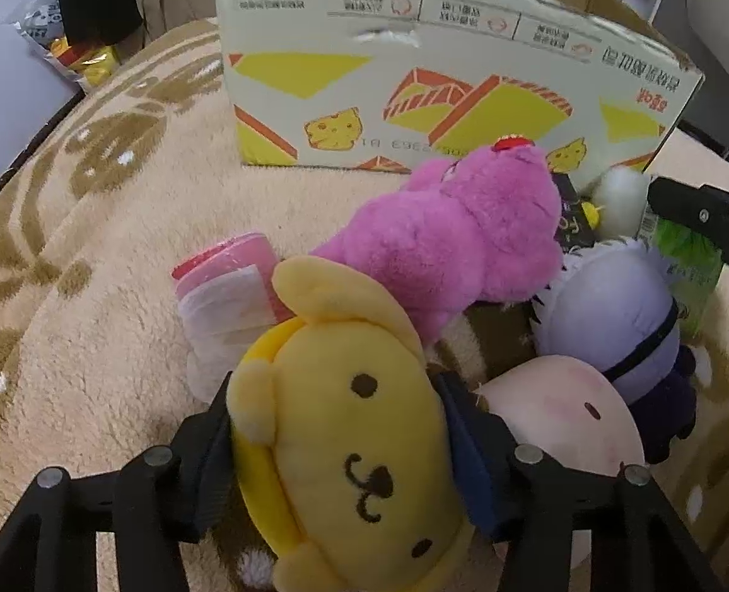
Give me the range from the camera to the spot at [378, 28].
A: 12.7 centimetres
B: 34.4 centimetres
C: 20.9 centimetres
=> A
Depth of the spot at [82, 326] from the viewer?
A: 15.4 centimetres
B: 27.7 centimetres
C: 8.5 centimetres
=> A
Please report the distance between the lens and the spot at [27, 430].
A: 7.0 centimetres
B: 12.5 centimetres
C: 22.1 centimetres
=> B
how far away is the spot at [601, 266] from the camera in this shot
A: 14.4 centimetres
B: 3.1 centimetres
C: 6.6 centimetres
=> A
What is the direct line distance between the spot at [607, 5] and the spot at [82, 326]?
A: 38.9 centimetres
B: 21.2 centimetres
=> A
Is the camera more than 9 centimetres away from the spot at [544, 83]?
A: Yes
B: No
=> A
Give me the range from the camera to the spot at [576, 96].
A: 24.2 centimetres
B: 9.2 centimetres
C: 14.9 centimetres
=> C
